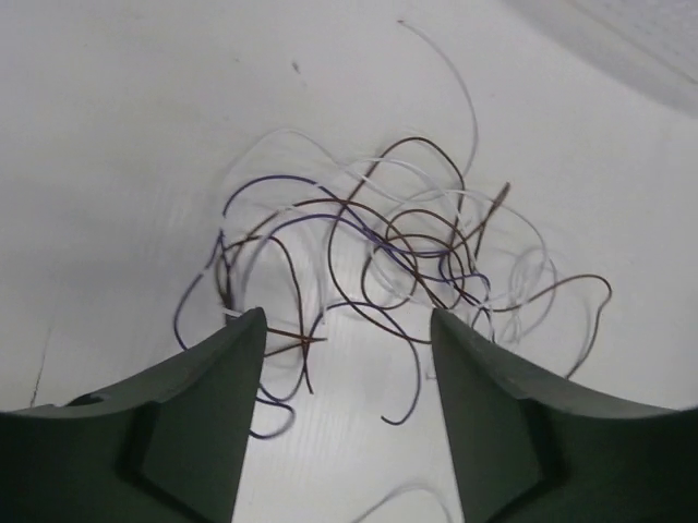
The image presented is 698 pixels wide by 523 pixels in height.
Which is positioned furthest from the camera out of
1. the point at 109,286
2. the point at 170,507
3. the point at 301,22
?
the point at 301,22

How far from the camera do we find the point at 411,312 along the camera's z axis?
27.1 cm

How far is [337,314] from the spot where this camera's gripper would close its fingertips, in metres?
0.107

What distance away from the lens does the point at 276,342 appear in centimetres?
24.6

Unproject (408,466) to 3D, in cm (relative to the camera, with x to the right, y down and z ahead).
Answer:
(4.8, 12.9, 27.6)

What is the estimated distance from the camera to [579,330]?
0.314 metres

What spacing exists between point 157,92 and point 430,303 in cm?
19.9

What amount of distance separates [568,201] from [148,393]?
316mm

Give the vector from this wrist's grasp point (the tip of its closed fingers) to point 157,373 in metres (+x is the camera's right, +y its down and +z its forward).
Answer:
(-0.036, 0.005, -0.060)

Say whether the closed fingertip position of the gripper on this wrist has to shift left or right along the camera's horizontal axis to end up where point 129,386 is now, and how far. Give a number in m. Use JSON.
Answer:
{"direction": "left", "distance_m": 0.039}

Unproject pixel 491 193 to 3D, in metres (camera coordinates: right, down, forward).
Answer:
(0.106, -0.052, 0.285)

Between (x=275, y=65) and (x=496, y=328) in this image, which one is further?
(x=496, y=328)

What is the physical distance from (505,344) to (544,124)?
15.9 centimetres

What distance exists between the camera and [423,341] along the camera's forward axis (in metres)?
0.274

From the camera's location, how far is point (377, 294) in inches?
10.36

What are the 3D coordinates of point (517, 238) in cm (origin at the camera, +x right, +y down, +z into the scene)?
(12.7, -2.3, 29.2)

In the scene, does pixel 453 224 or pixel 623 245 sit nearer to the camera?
pixel 453 224

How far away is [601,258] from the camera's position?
317 millimetres

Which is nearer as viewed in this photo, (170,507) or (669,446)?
(669,446)

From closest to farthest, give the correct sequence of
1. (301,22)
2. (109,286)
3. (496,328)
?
(109,286) < (301,22) < (496,328)

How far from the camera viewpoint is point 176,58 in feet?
0.734

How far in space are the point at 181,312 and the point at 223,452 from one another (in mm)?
141

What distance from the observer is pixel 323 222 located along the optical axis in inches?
9.87

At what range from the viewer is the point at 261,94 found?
237 mm

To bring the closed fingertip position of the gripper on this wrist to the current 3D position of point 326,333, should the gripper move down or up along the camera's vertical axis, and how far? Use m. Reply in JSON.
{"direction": "down", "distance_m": 0.021}

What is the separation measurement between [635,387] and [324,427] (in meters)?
0.263

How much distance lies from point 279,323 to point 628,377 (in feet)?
0.945
